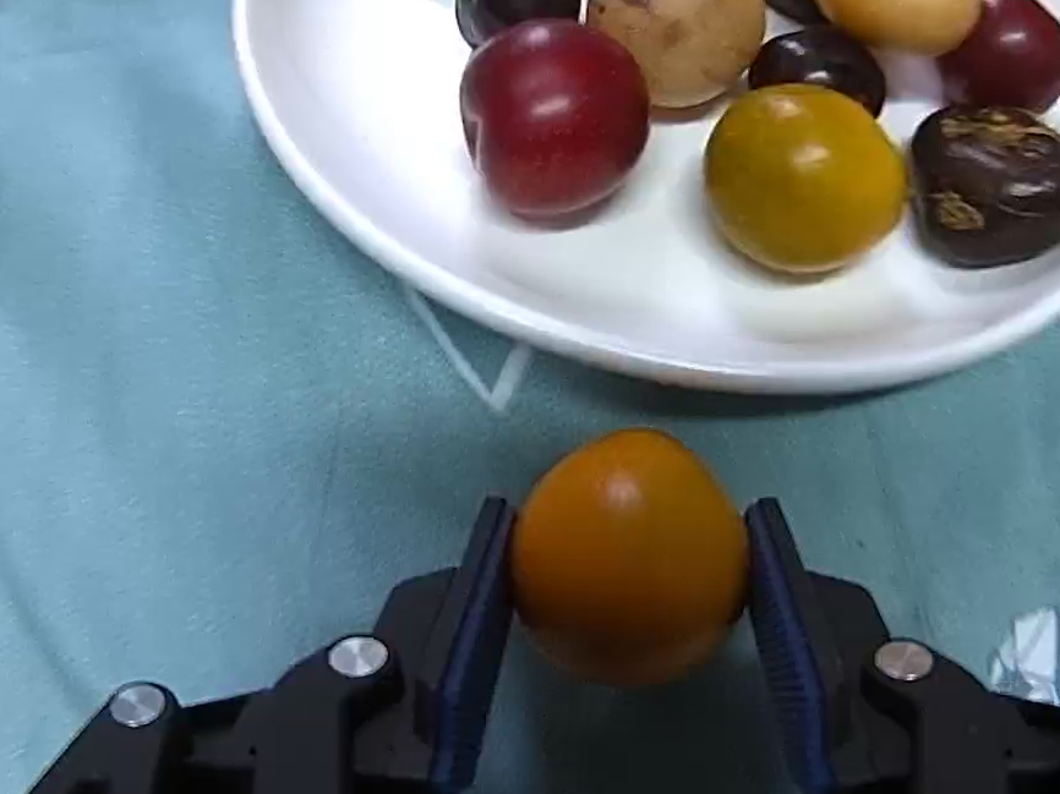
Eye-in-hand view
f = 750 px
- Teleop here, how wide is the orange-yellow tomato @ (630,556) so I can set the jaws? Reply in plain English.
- I'd put it at 0.036 m.
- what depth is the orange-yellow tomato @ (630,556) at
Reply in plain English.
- 0.103 m from the camera.
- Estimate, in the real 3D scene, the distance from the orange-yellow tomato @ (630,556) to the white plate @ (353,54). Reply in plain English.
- approx 0.142 m
